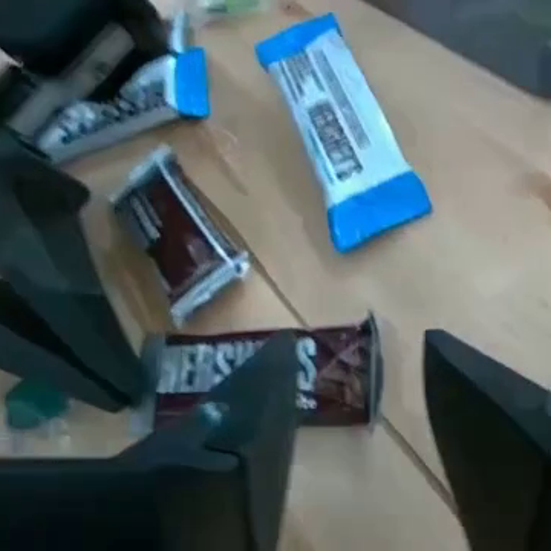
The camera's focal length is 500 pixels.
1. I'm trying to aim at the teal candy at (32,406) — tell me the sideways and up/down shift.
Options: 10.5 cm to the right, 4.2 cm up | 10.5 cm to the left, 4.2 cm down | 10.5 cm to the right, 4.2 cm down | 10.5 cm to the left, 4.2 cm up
10.5 cm to the left, 4.2 cm down
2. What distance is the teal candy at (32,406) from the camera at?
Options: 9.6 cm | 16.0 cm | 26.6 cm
16.0 cm
